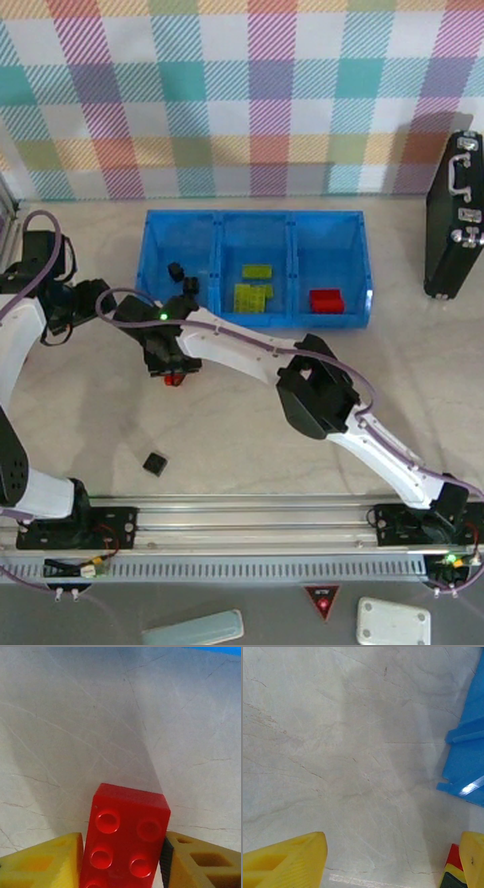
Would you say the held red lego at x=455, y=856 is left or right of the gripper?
right
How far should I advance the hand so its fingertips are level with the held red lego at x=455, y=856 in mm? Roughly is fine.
96 millimetres
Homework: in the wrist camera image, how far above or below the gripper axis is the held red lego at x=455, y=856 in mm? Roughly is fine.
125 millimetres down
